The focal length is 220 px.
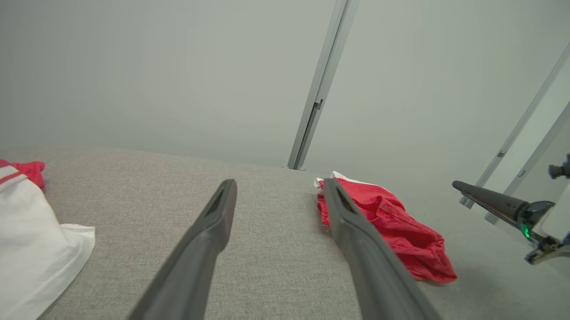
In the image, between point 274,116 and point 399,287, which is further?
point 274,116

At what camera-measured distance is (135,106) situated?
0.59 m

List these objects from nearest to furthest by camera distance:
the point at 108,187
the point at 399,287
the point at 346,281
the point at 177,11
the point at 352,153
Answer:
the point at 399,287
the point at 346,281
the point at 108,187
the point at 177,11
the point at 352,153

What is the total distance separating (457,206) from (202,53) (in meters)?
0.79

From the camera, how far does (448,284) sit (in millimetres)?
281

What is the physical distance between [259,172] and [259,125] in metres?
0.31

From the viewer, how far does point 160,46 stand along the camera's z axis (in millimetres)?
544

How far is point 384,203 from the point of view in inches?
10.29

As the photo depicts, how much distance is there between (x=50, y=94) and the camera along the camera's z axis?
1.727 feet

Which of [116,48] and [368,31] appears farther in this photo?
[368,31]

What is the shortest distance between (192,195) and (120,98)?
0.47 m

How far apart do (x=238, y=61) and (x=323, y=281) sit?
23.31 inches

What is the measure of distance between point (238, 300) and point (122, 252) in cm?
12.2

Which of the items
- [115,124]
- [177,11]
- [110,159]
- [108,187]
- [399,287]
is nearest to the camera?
[399,287]

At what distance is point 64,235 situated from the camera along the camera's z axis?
0.17 m

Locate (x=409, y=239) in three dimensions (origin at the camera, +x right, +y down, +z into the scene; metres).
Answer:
(0.155, 0.087, 0.269)

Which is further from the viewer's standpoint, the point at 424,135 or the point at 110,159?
the point at 424,135

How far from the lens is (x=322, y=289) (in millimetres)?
228

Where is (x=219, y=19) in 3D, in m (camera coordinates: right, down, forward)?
(-0.168, -0.387, 0.550)

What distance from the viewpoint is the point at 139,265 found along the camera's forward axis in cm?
20.0

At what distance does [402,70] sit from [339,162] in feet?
1.27

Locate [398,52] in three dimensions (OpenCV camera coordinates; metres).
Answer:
(0.374, -0.388, 0.702)

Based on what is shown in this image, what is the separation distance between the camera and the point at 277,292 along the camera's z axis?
0.21m
